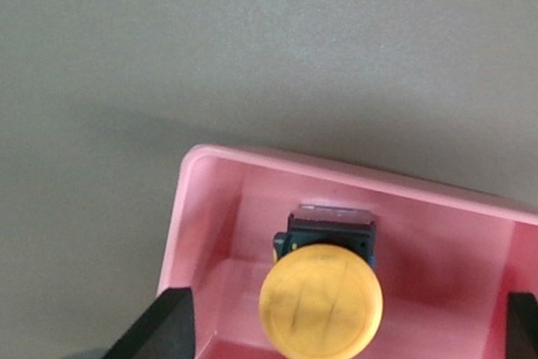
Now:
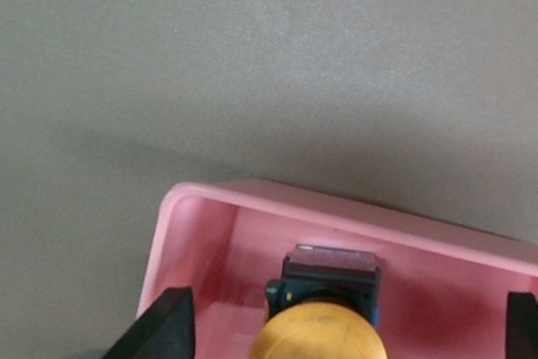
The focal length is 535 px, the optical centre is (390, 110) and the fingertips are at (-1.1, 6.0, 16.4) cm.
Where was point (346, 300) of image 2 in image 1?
[344, 244]
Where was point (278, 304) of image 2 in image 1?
[285, 252]
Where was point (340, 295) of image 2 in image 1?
[339, 241]
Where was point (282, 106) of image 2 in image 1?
[283, 80]
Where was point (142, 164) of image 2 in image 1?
[157, 135]
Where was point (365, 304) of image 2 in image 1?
[362, 250]
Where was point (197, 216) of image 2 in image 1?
[212, 175]
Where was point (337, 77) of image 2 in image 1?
[332, 52]
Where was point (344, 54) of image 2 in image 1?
[338, 31]
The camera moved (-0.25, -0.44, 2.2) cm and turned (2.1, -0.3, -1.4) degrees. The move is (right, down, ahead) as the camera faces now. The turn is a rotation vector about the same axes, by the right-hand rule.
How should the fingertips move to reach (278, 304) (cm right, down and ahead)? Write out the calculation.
Match in image 1: (285, 252)
Lens distortion: small
Corrected for the turn = (285, 252) rotated by (-2.1, 0.3, 1.4) degrees = (283, 270)
Disparity in y = 270 − 304 = -34 px
Pixels from centre = 270 − 110 = 160 px
Depth = (focal length × move down − pixels from centre × move ahead) / disparity = (535 × (-0.44) − 160 × 2.2) / (-34) = (-235.4 − 352) / (-34) = -587.4 / (-34) = 17.3 cm
Right of the camera = (x − centre x) × depth / focal length = (278 − 390) × 17.3 / 535 = -3.6 cm
Down from the camera = (y − centre y) × depth / focal length = (304 − 110) × 17.3 / 535 = 6.3 cm
From the fingertips = (right, down, depth) − fingertips = (-3.6, 6.3, 17.3) − (-1.1, 6.0, 16.4) = (-2.5, 0.3, 0.9) cm
If I closed now, would that point be between the fingertips? maybe
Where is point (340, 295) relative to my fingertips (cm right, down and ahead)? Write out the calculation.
Match in image 1: (339, 241)
Lens distortion: small
Corrected for the turn = (339, 241) rotated by (-2.1, 0.3, 1.4) degrees = (338, 261)
Disparity in y = 261 − 295 = -34 px
Pixels from centre = 261 − 110 = 151 px
Depth = (focal length × move down − pixels from centre × move ahead) / disparity = (535 × (-0.44) − 151 × 2.2) / (-34) = (-235.4 − 332.2) / (-34) = -567.6 / (-34) = 16.7 cm
Right of the camera = (x − centre x) × depth / focal length = (340 − 390) × 16.7 / 535 = -1.6 cm
Down from the camera = (y − centre y) × depth / focal length = (295 − 110) × 16.7 / 535 = 5.8 cm
From the fingertips = (right, down, depth) − fingertips = (-1.6, 5.8, 16.7) − (-1.1, 6.0, 16.4) = (-0.5, -0.2, 0.3) cm
If I closed now, would that point be between the fingertips? yes
